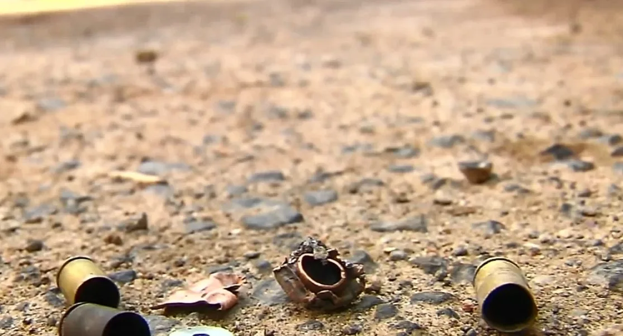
The nearer to the camera, of the brass shell casing at 86,283 and the dark gray stone at 272,218, is the brass shell casing.
In camera coordinates, the rim of cartridge case at 489,261 has a depth of 273 millimeters.
The depth offset of the surface at 122,157 relative to the surface at 610,245 is 99 millimeters.
The brass shell casing at 86,283 and the dark gray stone at 272,218 are 72 millimeters apart.
The depth of the surface at 574,140 is 387 millimeters.
The surface at 341,212 lies at a distance from the rim of cartridge case at 489,261 of about 72 millimeters.
